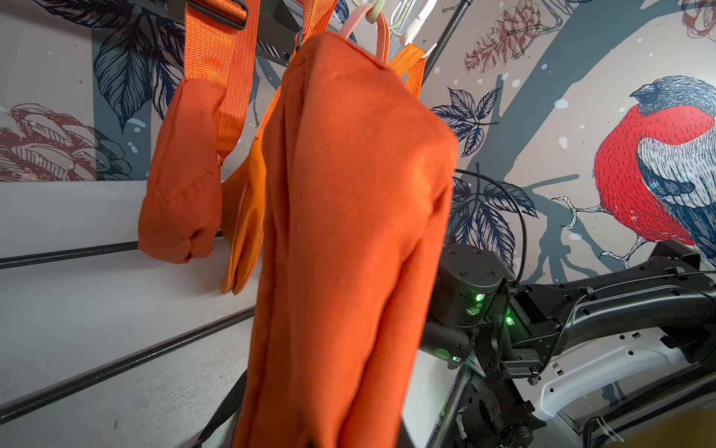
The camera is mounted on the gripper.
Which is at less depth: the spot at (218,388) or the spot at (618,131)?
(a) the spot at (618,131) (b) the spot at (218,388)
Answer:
b
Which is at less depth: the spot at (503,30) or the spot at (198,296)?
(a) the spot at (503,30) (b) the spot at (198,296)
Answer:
b
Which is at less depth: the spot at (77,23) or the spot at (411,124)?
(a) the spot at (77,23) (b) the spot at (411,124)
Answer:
b
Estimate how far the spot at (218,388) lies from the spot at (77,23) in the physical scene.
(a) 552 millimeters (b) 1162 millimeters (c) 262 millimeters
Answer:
a
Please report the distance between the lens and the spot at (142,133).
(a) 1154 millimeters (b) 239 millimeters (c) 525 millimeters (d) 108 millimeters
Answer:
c
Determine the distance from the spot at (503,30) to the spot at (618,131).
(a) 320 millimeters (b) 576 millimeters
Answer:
a
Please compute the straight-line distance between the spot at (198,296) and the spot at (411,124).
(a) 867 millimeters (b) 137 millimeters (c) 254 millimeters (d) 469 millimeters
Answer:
d
